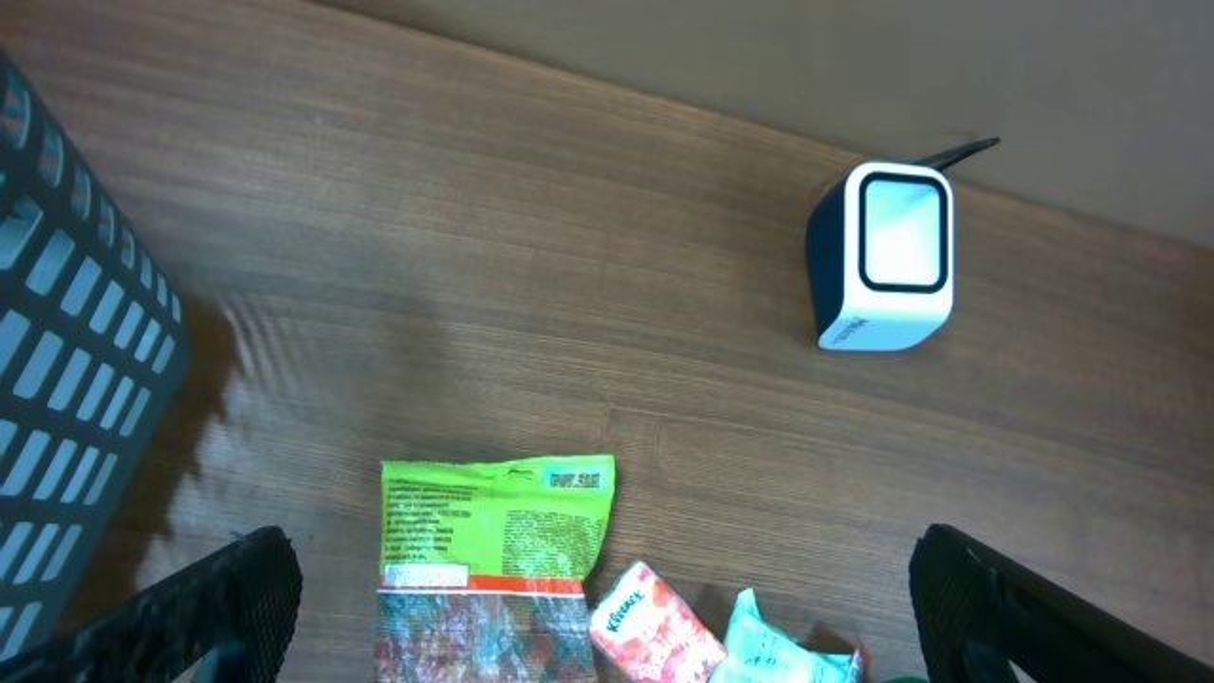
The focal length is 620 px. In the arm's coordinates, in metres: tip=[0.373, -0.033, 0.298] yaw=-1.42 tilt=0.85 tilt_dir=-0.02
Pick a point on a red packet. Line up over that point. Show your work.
Red packet: pixel (651, 634)
Where the gripper would land: (513, 577)
Error right in the picture ≈ 0.081 m
Error up in the picture ≈ -0.031 m
Picture right, in the arm's axes = (cos(yaw), sin(yaw)) = (cos(-1.42), sin(-1.42)) = (0.150, -0.989)
Picture up, in the arm's axes = (-sin(yaw), cos(yaw)) = (0.989, 0.150)
Move = error right * picture right + error up * picture up = 0.081 * (0.150, -0.989) + (-0.031) * (0.989, 0.150) = (-0.019, -0.085) m
Goal = tip + move = (0.373, -0.033) + (-0.019, -0.085) = (0.354, -0.118) m
Distance to move = sqrt((-0.019)^2 + (-0.085)^2) = 0.087 m
Lined up to begin with (within 0.02 m)? 0.087 >= 0.02, so no
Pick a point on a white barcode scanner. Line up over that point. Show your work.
White barcode scanner: pixel (879, 234)
Where the gripper would land: (513, 577)
Error right in the picture ≈ 0.238 m
Error up in the picture ≈ 0.227 m
Picture right, in the arm's axes = (cos(yaw), sin(yaw)) = (cos(-1.42), sin(-1.42)) = (0.150, -0.989)
Picture up, in the arm's axes = (-sin(yaw), cos(yaw)) = (0.989, 0.150)
Move = error right * picture right + error up * picture up = 0.238 * (0.150, -0.989) + 0.227 * (0.989, 0.150) = (0.260, -0.201) m
Goal = tip + move = (0.373, -0.033) + (0.260, -0.201) = (0.633, -0.234) m
Distance to move = sqrt(0.260^2 + (-0.201)^2) = 0.329 m
Lined up to begin with (within 0.02 m)? 0.329 >= 0.02, so no
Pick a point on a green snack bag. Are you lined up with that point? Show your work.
Green snack bag: pixel (496, 528)
Where the gripper would land: (513, 577)
Error right in the picture ≈ -0.011 m
Error up in the picture ≈ 0.027 m
Picture right, in the arm's axes = (cos(yaw), sin(yaw)) = (cos(-1.42), sin(-1.42)) = (0.150, -0.989)
Picture up, in the arm's axes = (-sin(yaw), cos(yaw)) = (0.989, 0.150)
Move = error right * picture right + error up * picture up = -0.011 * (0.150, -0.989) + 0.027 * (0.989, 0.150) = (0.025, 0.015) m
Goal = tip + move = (0.373, -0.033) + (0.025, 0.015) = (0.398, -0.018) m
Distance to move = sqrt(0.025^2 + 0.015^2) = 0.029 m
Lined up (within 0.02 m)? 0.029 >= 0.02, so no
